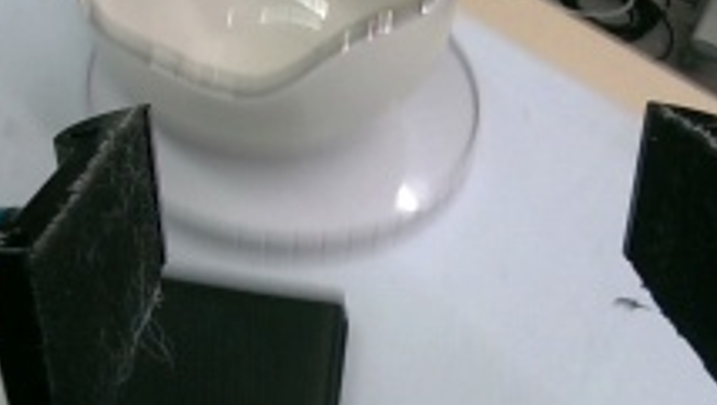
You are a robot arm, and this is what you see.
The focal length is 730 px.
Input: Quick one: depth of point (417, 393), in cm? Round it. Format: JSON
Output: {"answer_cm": 24}
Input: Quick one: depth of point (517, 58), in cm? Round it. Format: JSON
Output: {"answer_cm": 36}
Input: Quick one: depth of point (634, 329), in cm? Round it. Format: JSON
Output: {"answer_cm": 27}
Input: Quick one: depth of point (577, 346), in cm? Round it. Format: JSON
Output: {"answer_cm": 27}
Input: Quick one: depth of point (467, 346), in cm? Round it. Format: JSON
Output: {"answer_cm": 26}
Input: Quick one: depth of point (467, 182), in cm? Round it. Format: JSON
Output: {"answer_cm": 31}
